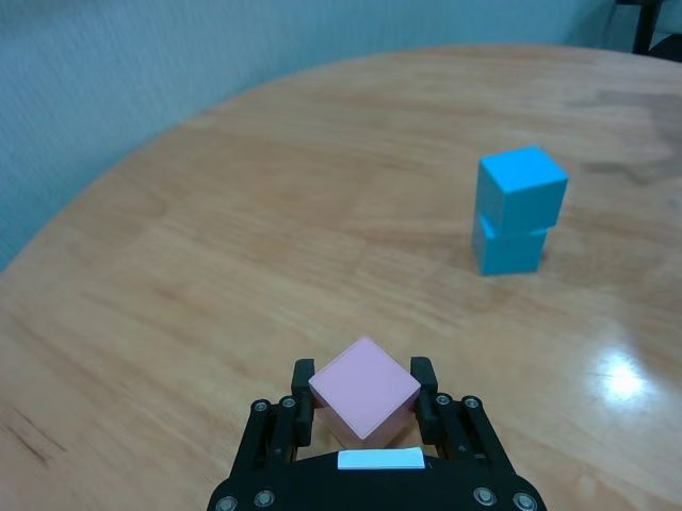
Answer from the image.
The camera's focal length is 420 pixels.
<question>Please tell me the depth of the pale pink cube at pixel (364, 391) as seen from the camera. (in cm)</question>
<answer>15.4</answer>
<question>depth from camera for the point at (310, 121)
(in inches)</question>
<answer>15.2</answer>
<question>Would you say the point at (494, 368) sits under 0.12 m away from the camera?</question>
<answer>No.</answer>
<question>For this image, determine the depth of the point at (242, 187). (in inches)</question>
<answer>13.0</answer>
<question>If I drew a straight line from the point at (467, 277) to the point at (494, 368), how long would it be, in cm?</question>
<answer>5.7</answer>
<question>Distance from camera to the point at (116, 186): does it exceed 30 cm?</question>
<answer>Yes.</answer>
